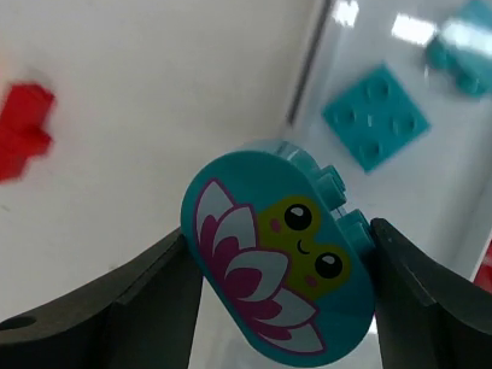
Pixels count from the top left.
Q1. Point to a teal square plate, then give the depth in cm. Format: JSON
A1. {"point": [374, 116], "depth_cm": 18.1}

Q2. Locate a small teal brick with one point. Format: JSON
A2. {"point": [479, 52]}

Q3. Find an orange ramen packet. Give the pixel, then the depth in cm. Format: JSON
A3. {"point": null, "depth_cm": null}

